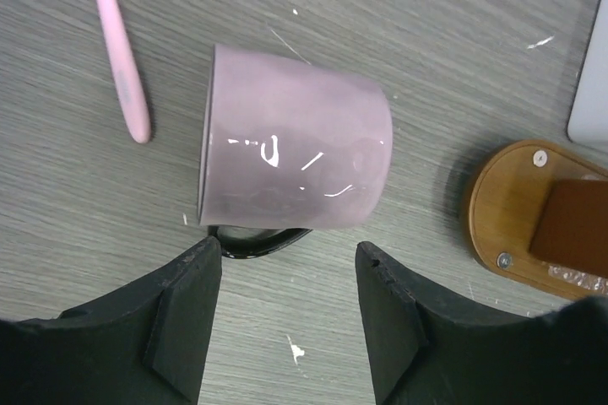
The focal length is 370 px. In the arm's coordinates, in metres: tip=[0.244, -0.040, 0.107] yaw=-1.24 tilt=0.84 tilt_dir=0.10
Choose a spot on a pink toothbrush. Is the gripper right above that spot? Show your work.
Pink toothbrush: at (127, 82)
Where the gripper would land: (254, 223)
Gap right in the image ≈ -0.074 m
Gap up in the image ≈ 0.084 m
Image right, in the arm's axes = (cos(yaw), sin(yaw)) = (cos(-1.24), sin(-1.24)) = (0.325, -0.946)
Image up, in the arm's axes = (-sin(yaw), cos(yaw)) = (0.946, 0.325)
Move = gap right * image right + gap up * image up = -0.074 * (0.325, -0.946) + 0.084 * (0.946, 0.325) = (0.055, 0.097) m
Target = tip + move = (0.244, -0.040) + (0.055, 0.097) = (0.299, 0.057) m
Distance to move = sqrt(0.055^2 + 0.097^2) = 0.112 m
Lined up (within 0.02 m)? 0.112 >= 0.02, so no
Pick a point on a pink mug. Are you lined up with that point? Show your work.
Pink mug: at (296, 145)
Where the gripper would land: (254, 223)
Gap right in the image ≈ 0.005 m
Gap up in the image ≈ 0.043 m
Image right, in the arm's axes = (cos(yaw), sin(yaw)) = (cos(-1.24), sin(-1.24)) = (0.325, -0.946)
Image up, in the arm's axes = (-sin(yaw), cos(yaw)) = (0.946, 0.325)
Move = gap right * image right + gap up * image up = 0.005 * (0.325, -0.946) + 0.043 * (0.946, 0.325) = (0.042, 0.009) m
Target = tip + move = (0.244, -0.040) + (0.042, 0.009) = (0.286, -0.031) m
Distance to move = sqrt(0.042^2 + 0.009^2) = 0.043 m
Lined up (within 0.02 m)? 0.043 >= 0.02, so no
